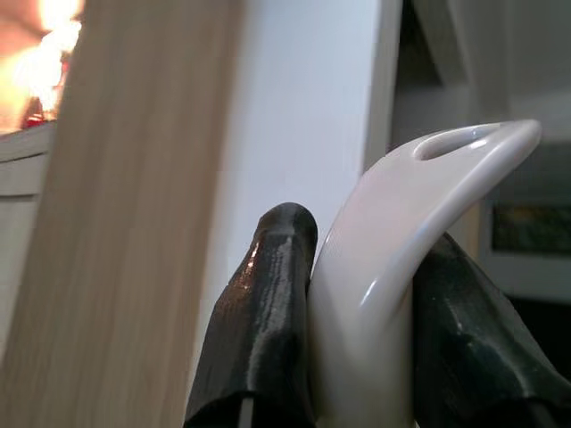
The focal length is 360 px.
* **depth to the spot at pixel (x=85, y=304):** 84.2 cm
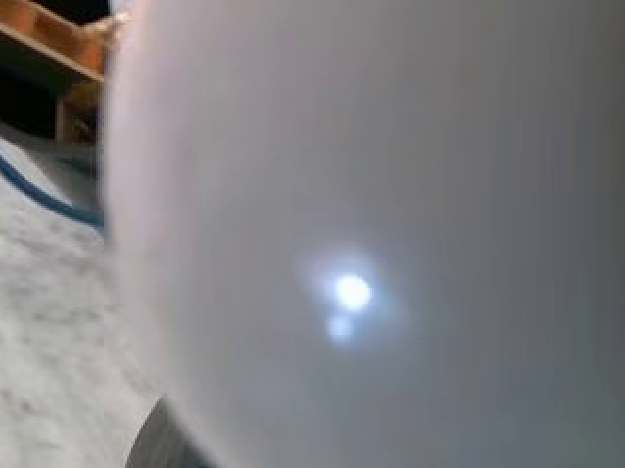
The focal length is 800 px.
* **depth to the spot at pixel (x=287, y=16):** 6.7 cm
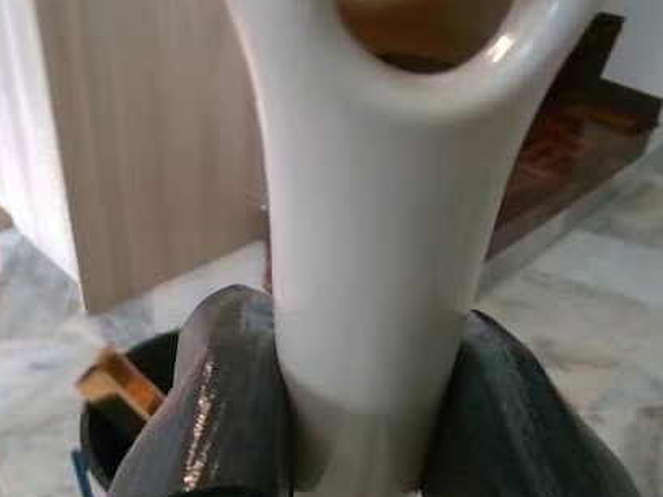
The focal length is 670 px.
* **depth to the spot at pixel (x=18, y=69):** 107.4 cm
